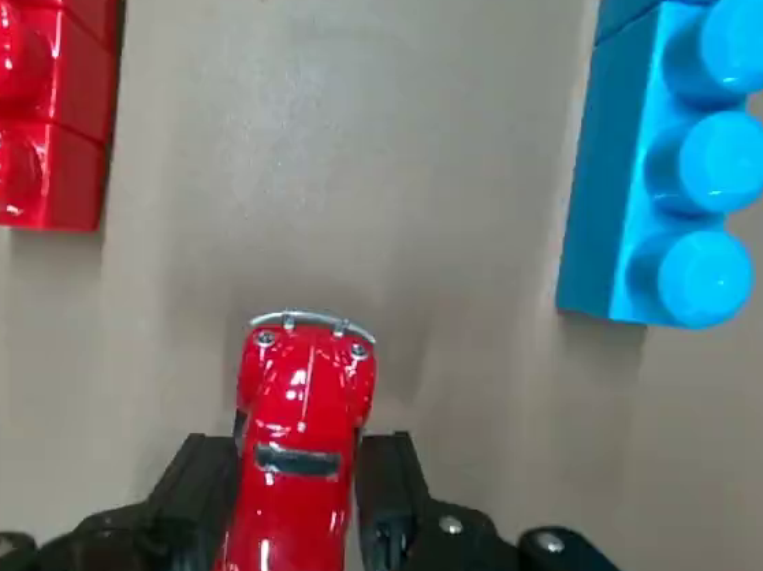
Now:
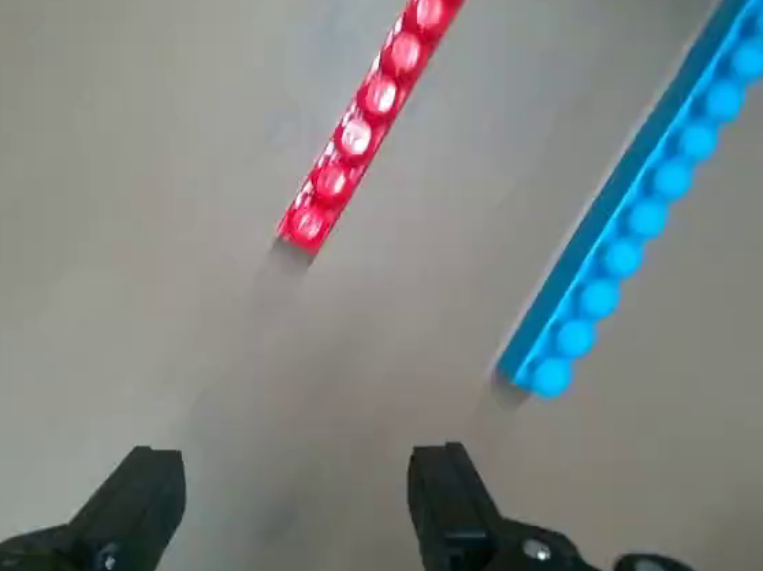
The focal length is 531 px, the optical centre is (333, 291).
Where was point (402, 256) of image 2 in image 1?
[258, 222]
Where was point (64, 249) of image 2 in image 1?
out of view
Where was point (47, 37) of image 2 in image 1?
out of view
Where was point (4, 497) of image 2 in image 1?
out of view
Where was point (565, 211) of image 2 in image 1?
[549, 13]
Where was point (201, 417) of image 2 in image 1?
out of view
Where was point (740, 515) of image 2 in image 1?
out of view
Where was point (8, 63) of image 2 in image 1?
out of view
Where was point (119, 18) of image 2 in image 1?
out of view
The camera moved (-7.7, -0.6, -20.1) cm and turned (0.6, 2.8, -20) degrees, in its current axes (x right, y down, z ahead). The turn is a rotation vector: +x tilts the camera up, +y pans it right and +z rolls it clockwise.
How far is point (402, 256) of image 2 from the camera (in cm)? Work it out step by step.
In image 1: (258, 222)
Lens distortion: small
With the camera's turn undone = (258, 222) rotated by (-0.6, -2.8, 20) degrees = (259, 201)
Shift in x = 259 − 402 = -143 px
Pixels from centre = 259 − 333 = -74 px
Depth = (focal length × move right − pixels from centre × move ahead) / shift = (531 × (-7.7) − (-74) × (-20.1)) / (-143) = (-4088.7 − 1487.4) / (-143) = -5576.1 / (-143) = 39.0 cm
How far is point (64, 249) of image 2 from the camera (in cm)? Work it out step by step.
In image 1: out of view, so can't triangulate
Depth by eye ≈ 37.3 cm
